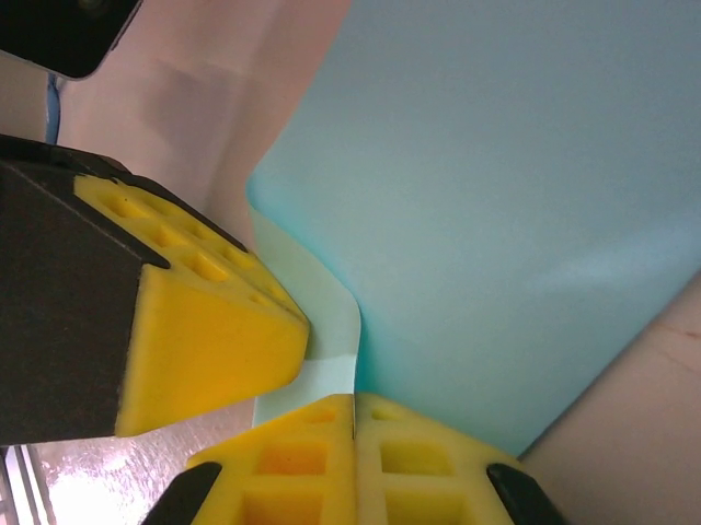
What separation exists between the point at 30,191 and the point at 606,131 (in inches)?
4.01

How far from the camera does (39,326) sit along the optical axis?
81 mm

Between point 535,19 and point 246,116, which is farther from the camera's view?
point 246,116

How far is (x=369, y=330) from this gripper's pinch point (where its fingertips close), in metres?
0.019

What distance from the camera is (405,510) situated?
0.195ft

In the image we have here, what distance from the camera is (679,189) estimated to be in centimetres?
6.4

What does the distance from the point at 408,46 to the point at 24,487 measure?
1.031 feet

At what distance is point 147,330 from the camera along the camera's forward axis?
0.080 meters

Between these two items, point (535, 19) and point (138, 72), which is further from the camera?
point (138, 72)

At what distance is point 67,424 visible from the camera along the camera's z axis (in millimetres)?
83

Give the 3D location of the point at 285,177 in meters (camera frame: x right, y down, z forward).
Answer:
(-0.018, -0.024, 0.122)

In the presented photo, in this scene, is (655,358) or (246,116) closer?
(655,358)

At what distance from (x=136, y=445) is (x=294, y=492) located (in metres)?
0.139

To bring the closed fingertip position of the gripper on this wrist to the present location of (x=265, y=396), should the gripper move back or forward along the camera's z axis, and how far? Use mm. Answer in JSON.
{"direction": "forward", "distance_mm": 25}

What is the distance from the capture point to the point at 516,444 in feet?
0.250

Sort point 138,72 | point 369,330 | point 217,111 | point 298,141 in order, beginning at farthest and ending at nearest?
point 138,72
point 217,111
point 298,141
point 369,330

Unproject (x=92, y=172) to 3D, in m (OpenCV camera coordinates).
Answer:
(-0.063, -0.022, 0.106)

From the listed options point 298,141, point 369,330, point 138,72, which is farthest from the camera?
point 138,72

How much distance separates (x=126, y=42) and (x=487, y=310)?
217 mm

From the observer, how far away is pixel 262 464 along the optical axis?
6.9 cm

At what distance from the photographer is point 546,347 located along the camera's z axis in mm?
74

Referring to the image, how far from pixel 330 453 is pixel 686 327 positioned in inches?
2.21

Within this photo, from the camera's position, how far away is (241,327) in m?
0.091

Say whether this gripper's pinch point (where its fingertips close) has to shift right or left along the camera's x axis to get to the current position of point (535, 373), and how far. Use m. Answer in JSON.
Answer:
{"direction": "right", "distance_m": 0.031}

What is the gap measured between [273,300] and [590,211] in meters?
0.070

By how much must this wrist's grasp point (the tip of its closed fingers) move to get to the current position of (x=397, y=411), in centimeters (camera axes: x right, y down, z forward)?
(0.8, -0.5, -1.3)

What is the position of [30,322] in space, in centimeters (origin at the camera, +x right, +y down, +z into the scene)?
(-6.0, 1.1, 8.1)
